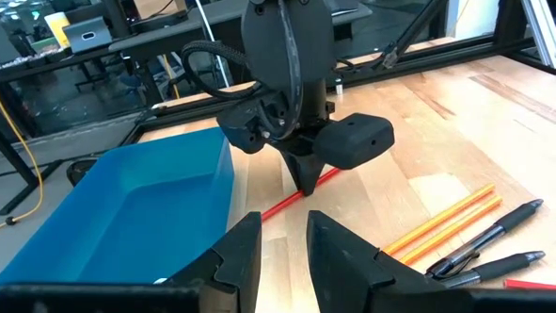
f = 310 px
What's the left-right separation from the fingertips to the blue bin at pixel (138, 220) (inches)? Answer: 6.5 in left.
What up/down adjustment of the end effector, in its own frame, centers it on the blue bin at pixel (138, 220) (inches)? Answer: It's 5.4 in down.
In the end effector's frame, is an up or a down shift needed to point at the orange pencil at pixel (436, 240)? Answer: Go down.
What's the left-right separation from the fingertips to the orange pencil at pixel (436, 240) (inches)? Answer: 5.7 in right.
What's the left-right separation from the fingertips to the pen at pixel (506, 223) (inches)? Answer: 7.8 in right.
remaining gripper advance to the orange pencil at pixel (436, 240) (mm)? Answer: 131 mm from the fingertips.
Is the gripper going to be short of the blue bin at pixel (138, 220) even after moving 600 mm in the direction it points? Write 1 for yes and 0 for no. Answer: 0
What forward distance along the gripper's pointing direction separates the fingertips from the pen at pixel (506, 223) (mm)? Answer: Around 127 mm forward.
